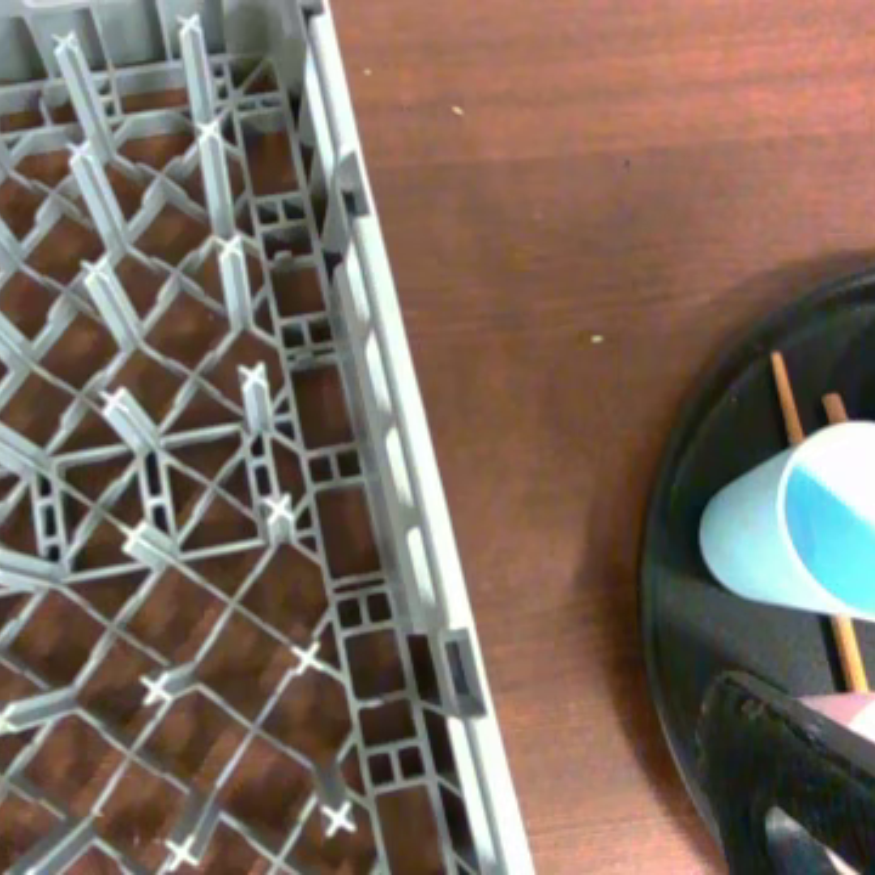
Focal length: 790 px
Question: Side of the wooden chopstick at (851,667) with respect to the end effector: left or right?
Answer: Right

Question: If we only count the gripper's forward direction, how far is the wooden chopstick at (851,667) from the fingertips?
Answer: 21.1 cm

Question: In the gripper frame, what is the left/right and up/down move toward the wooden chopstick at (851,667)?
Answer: 24.8 cm to the right; 18.4 cm down

